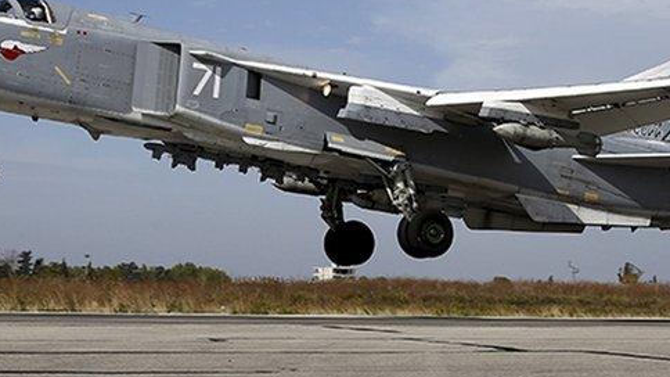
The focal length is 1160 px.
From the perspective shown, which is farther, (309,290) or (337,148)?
(309,290)

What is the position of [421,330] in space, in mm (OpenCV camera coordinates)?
(1099, 1813, 14933)

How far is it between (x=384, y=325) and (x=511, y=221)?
11.9 metres

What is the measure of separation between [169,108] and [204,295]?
7638mm

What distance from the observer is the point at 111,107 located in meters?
22.9

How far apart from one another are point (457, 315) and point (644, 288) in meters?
15.8

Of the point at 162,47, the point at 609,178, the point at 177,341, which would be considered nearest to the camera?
the point at 177,341

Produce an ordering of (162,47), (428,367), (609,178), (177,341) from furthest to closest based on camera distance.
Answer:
(609,178) > (162,47) > (177,341) > (428,367)

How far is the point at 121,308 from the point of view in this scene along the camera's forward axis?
2670 cm

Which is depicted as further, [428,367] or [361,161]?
[361,161]

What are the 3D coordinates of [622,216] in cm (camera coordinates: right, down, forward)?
(691, 69, 2864)

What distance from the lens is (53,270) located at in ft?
131

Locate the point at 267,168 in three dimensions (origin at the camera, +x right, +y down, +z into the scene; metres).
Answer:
(-1.51, -0.45, 25.97)

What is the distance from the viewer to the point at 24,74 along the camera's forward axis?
22010mm

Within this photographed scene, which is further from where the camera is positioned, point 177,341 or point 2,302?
point 2,302

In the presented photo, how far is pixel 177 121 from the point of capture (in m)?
23.4

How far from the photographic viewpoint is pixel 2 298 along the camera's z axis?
1099 inches

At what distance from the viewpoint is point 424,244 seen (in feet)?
87.8

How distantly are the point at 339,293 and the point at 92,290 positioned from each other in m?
7.71

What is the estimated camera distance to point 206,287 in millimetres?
30910

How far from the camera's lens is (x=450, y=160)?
2615 centimetres

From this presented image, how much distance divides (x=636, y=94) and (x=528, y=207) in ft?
13.4

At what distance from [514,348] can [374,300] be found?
22.1 m
